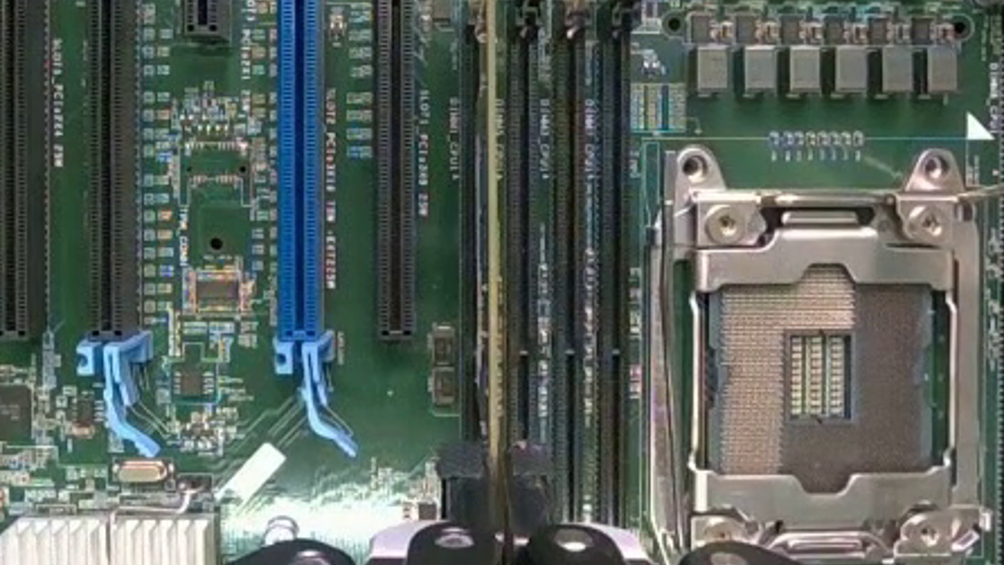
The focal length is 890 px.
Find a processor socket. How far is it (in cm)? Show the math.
Location: (813, 377)
Endpoints: (649, 372), (980, 372)
Apparent span = 980 − 649 = 331 px
Physical span ≈ 7.6 cm
Distance from the camera = focal length × physical span / apparent span = 890 × 7.6 / 331 = 20.4 cm
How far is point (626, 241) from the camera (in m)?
0.198
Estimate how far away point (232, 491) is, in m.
0.198
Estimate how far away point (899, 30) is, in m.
0.202
